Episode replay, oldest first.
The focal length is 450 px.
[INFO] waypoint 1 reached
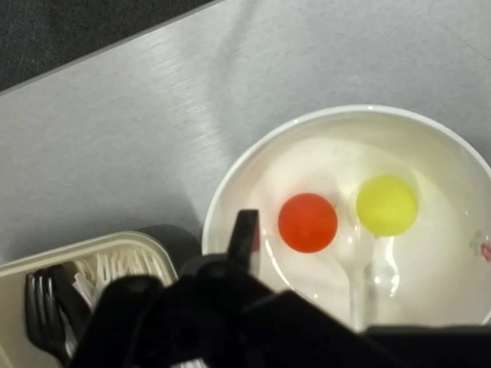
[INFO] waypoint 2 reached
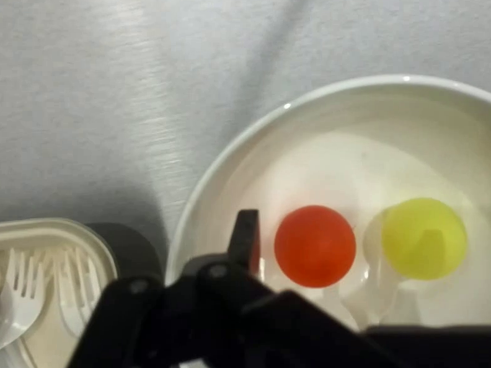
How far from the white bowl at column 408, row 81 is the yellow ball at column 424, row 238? about 8.3 centimetres
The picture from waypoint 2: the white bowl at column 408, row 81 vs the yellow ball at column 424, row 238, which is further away the yellow ball
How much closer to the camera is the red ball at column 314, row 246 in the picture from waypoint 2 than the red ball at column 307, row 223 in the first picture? 8.1 centimetres
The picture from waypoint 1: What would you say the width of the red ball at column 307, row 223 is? about 3.9 centimetres
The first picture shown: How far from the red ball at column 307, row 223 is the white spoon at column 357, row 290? about 6.0 centimetres
